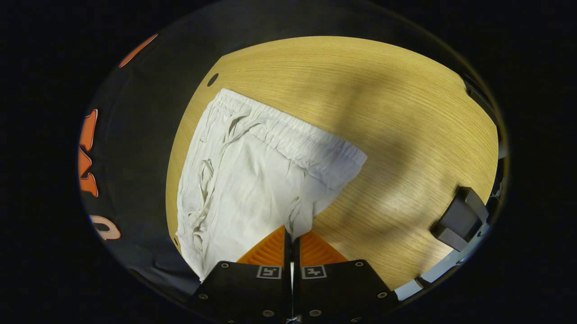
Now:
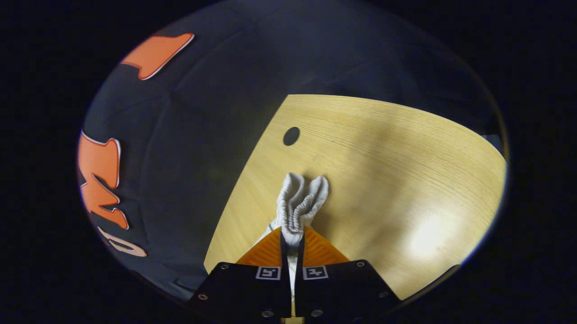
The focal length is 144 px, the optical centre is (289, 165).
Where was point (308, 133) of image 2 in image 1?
[222, 74]
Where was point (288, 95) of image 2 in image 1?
[222, 56]
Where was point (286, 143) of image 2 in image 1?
[208, 86]
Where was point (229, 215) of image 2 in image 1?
[172, 159]
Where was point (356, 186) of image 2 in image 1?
[238, 91]
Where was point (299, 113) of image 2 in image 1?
[222, 64]
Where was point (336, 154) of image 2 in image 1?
[233, 78]
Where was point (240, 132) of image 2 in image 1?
[180, 88]
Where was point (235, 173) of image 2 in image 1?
[176, 122]
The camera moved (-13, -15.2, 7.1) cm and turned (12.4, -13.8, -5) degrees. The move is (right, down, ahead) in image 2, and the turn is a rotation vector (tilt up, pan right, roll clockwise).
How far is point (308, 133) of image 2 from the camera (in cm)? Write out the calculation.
Same point in image 1: (222, 74)
Lens distortion: too large to triangulate
Depth by eye ≈ 32.8 cm
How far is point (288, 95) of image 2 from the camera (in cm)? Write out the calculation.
Same point in image 1: (222, 56)
Lens distortion: too large to triangulate
Depth by eye ≈ 46.1 cm
